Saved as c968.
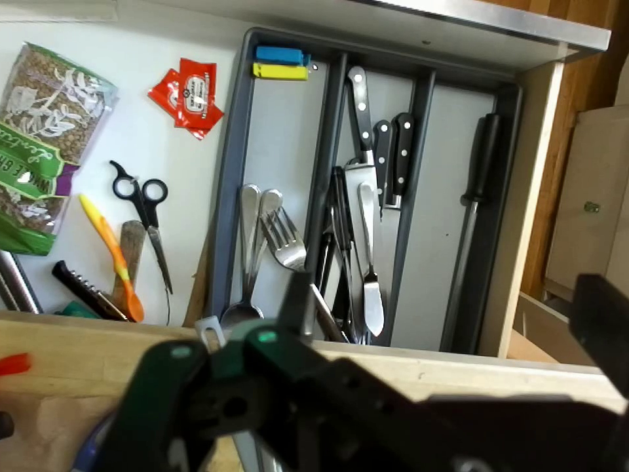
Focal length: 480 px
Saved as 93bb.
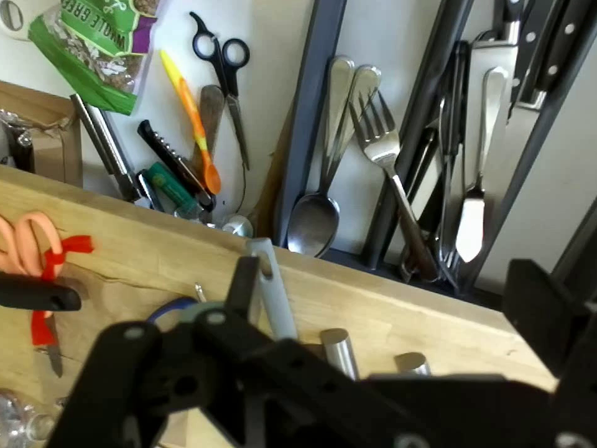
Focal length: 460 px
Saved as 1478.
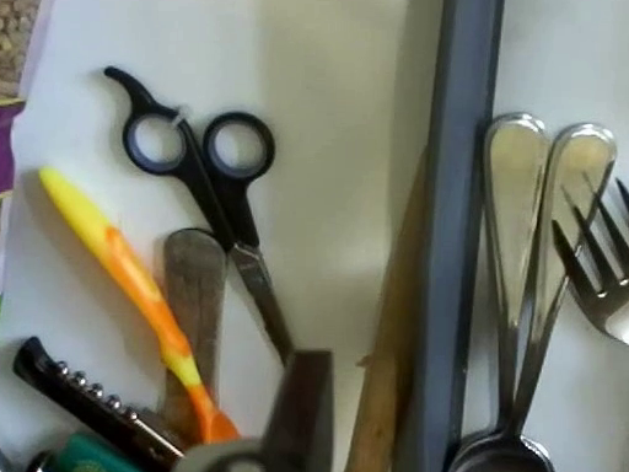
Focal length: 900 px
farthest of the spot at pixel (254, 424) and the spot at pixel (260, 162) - The spot at pixel (254, 424).
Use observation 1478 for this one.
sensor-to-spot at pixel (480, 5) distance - 316 millimeters.
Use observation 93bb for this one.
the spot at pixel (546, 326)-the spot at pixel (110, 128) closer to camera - The spot at pixel (546, 326).
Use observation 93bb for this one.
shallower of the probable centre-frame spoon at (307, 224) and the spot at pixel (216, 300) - The spot at pixel (216, 300).
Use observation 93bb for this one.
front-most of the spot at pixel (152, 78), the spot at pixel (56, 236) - The spot at pixel (56, 236).
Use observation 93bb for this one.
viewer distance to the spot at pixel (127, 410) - 84 millimeters.
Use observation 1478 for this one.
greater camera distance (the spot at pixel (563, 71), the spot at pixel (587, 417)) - The spot at pixel (587, 417).
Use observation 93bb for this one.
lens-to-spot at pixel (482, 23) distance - 410 millimeters.
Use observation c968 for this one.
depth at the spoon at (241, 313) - 603 millimeters.
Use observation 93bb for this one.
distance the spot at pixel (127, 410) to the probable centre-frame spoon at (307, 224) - 437 millimeters.
